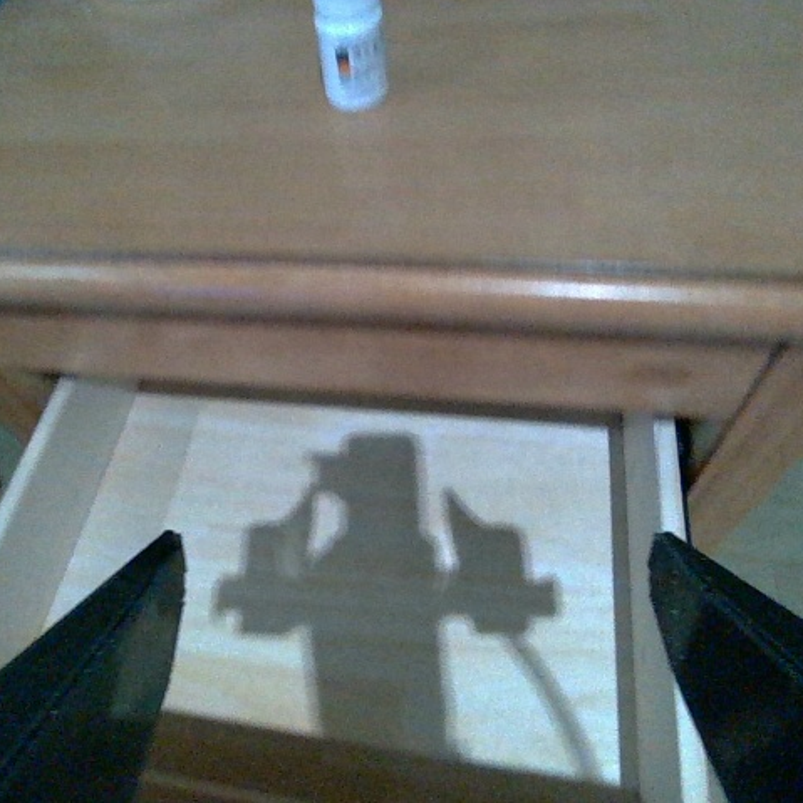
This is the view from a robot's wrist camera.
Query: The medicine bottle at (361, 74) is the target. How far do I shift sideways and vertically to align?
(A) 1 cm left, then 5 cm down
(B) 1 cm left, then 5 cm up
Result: B
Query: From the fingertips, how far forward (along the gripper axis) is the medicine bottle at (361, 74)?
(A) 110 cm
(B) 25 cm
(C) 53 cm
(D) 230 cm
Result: B
